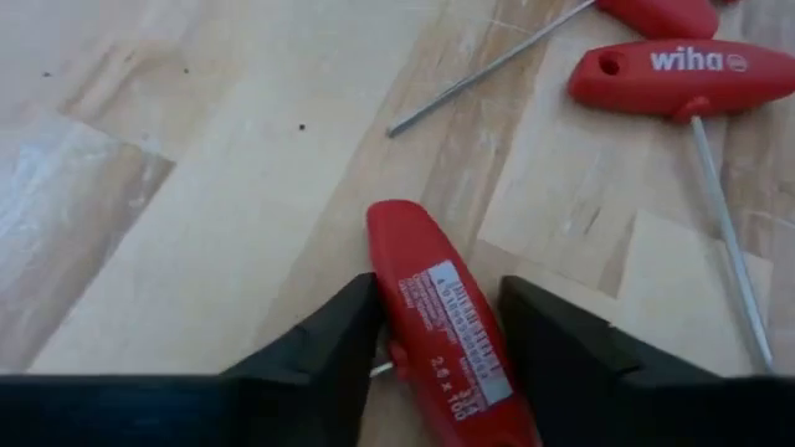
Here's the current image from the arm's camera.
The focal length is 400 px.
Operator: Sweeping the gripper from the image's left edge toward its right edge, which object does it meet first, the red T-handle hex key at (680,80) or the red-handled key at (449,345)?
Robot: The red-handled key.
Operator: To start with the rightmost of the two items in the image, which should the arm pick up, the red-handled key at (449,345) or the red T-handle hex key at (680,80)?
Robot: The red T-handle hex key.
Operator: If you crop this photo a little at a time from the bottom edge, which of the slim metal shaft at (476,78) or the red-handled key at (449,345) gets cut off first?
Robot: The red-handled key.
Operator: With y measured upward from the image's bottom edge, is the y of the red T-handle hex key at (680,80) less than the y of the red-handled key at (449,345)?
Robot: No.
